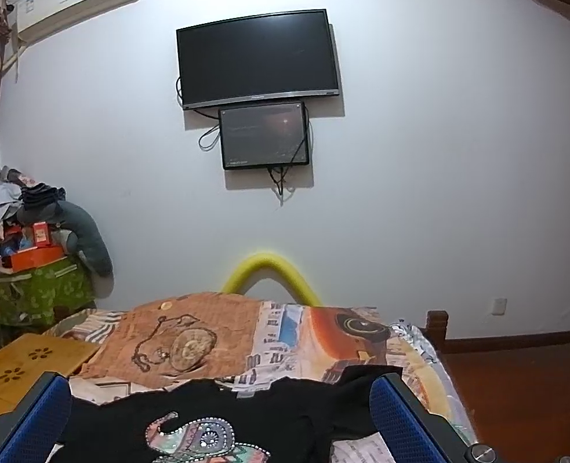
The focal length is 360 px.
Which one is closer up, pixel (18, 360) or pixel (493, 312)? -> pixel (18, 360)
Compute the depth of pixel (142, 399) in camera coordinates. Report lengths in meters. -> approximately 0.541 m
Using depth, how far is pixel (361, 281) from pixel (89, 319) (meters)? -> approximately 1.224 m
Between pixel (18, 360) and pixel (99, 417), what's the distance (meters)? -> approximately 0.517 m
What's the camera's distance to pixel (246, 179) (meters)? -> approximately 1.667 m
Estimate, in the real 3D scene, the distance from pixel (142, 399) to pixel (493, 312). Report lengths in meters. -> approximately 1.787 m
